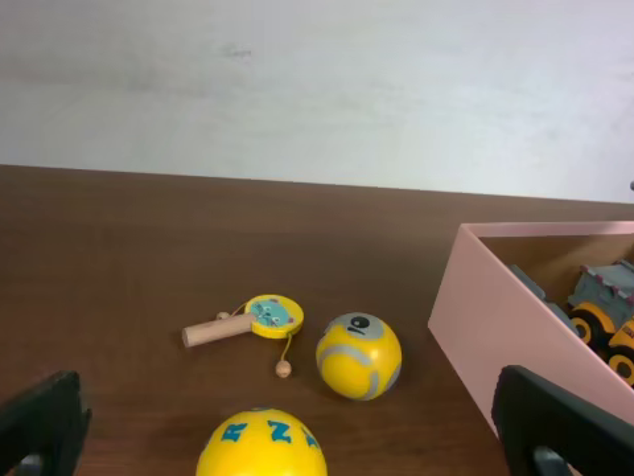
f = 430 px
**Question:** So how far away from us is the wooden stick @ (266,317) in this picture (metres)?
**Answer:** 0.349

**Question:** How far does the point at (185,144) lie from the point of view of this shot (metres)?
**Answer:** 0.577

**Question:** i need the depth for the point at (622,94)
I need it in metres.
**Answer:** 0.610

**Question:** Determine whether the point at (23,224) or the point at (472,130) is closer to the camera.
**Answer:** point at (23,224)

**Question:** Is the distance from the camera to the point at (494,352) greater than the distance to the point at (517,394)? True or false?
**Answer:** true

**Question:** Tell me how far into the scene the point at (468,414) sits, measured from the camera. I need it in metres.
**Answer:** 0.305

